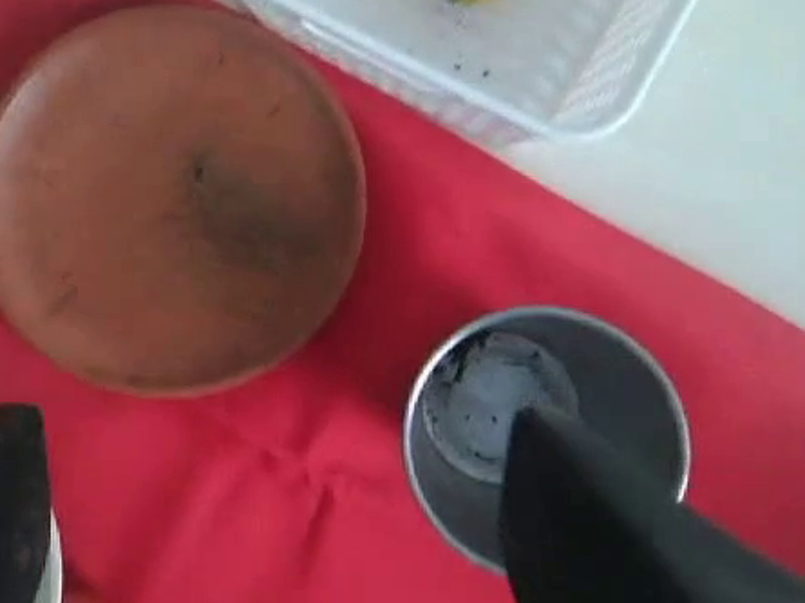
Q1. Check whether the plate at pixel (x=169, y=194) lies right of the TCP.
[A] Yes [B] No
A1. B

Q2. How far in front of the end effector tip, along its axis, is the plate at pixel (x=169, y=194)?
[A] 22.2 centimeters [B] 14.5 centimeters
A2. A

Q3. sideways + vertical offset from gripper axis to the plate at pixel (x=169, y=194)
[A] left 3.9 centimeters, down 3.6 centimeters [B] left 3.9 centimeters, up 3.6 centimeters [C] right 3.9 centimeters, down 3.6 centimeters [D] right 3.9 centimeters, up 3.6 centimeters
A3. A

